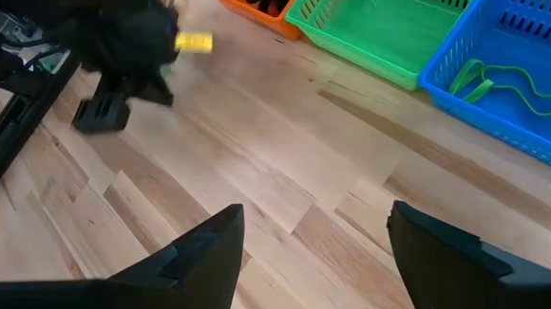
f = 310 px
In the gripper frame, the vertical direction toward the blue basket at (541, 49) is up.
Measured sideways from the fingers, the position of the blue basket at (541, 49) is 20 cm right.
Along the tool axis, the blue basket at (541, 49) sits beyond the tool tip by 18 cm.
